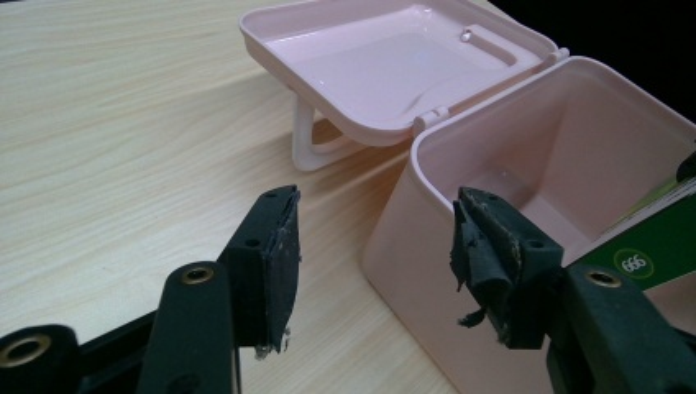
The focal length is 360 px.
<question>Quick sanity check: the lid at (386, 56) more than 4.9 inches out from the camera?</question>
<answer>yes</answer>
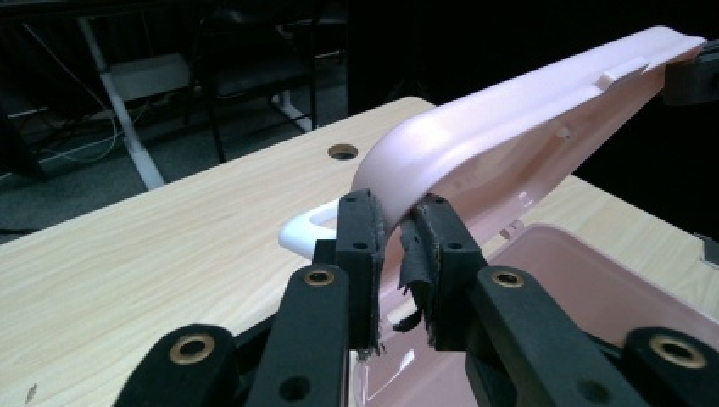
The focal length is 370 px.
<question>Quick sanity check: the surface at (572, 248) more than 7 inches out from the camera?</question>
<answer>yes</answer>
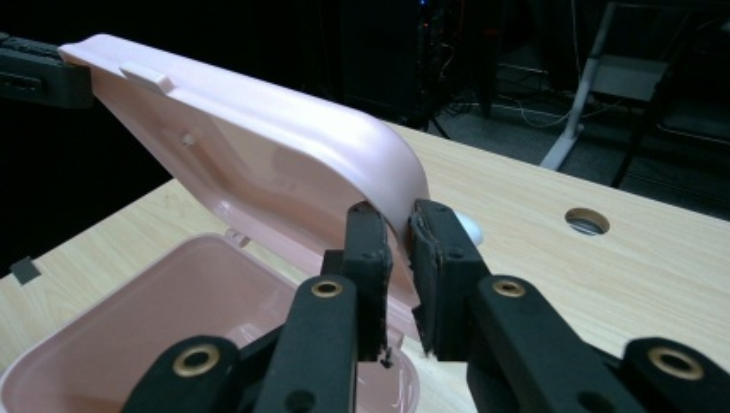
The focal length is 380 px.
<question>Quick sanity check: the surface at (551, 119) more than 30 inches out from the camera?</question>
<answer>yes</answer>
